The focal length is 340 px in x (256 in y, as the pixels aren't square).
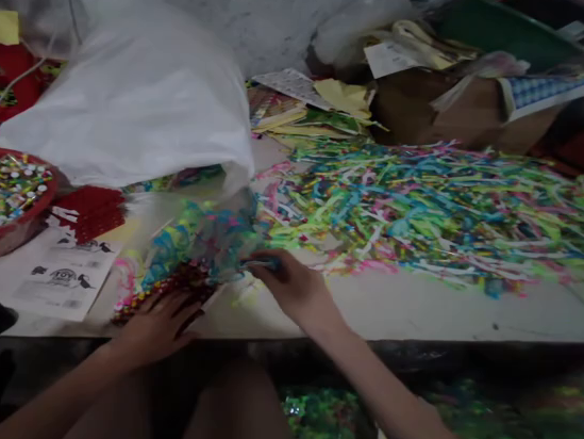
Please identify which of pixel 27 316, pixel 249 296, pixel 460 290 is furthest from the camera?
pixel 460 290

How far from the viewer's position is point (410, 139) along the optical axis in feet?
3.842

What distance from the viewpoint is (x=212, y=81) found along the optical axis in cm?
70.3

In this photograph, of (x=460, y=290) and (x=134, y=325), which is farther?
(x=460, y=290)

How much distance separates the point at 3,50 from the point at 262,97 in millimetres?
784

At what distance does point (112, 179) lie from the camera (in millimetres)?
563

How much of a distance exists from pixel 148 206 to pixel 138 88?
32.8cm

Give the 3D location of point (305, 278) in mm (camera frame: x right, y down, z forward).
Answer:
(11, 82, 382)

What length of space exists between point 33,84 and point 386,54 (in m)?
0.923

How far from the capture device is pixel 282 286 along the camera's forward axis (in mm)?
388

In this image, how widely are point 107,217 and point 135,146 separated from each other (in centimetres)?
19.6

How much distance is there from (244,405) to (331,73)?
132.6 centimetres

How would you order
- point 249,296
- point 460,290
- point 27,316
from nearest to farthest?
point 27,316, point 249,296, point 460,290

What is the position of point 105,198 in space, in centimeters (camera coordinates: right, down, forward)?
(-31.5, -4.6, 51.9)

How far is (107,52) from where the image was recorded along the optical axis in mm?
608

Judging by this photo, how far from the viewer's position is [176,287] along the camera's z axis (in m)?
0.546

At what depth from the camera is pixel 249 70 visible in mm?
1268

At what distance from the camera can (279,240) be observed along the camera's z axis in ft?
2.370

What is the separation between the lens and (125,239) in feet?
1.741

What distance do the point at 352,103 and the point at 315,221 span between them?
0.677m

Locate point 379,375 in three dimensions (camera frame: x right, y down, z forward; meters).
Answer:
(0.072, 0.184, 0.352)

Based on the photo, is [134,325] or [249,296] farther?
[249,296]

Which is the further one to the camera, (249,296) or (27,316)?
(249,296)
